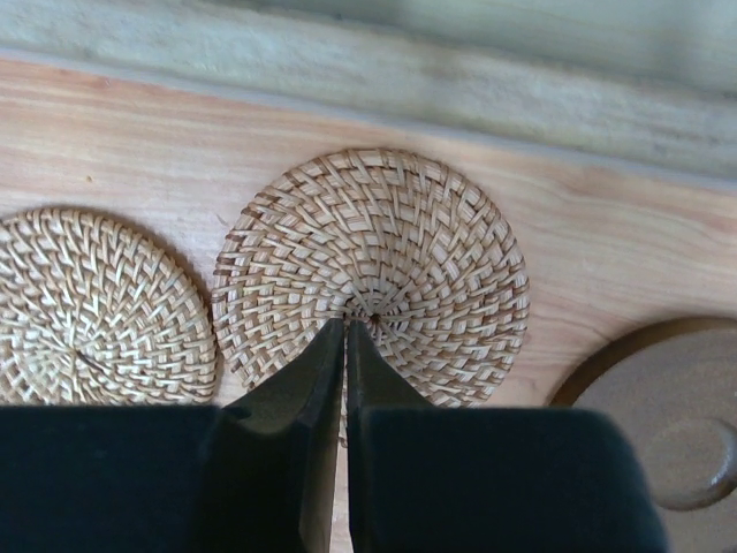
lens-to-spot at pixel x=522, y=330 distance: 15cm
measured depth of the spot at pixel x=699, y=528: 17cm
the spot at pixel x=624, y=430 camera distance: 17cm
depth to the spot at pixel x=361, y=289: 15cm
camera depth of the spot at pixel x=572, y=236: 15cm
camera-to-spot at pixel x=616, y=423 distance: 17cm
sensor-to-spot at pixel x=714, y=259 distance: 15cm
